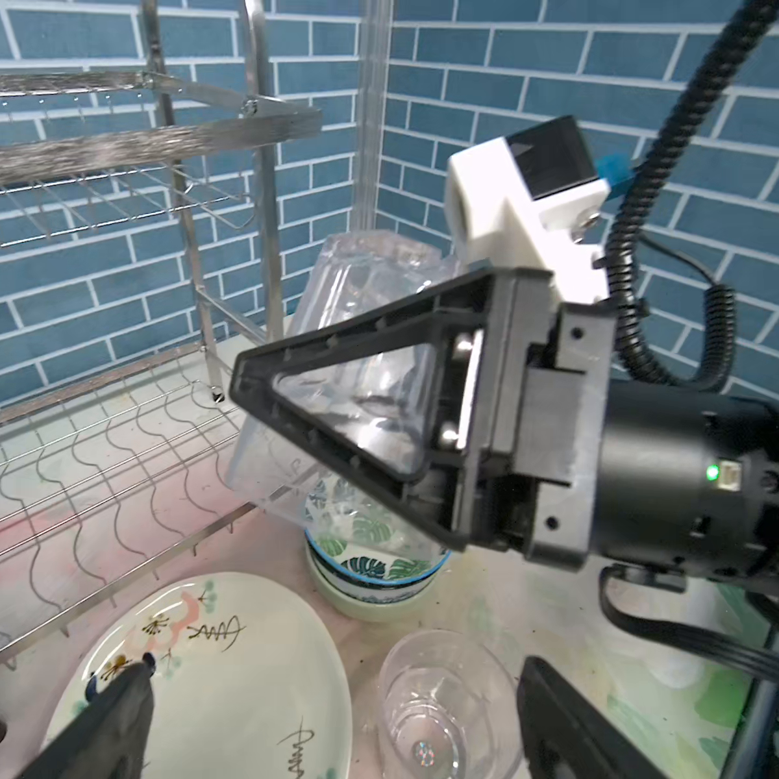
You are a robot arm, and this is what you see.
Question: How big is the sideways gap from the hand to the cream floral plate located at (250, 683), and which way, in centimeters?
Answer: That's 5.4 centimeters left.

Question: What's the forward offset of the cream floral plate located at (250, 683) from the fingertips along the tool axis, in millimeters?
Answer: Something like 142 millimeters.

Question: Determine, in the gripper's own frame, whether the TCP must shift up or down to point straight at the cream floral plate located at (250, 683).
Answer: It's down in the gripper's frame.

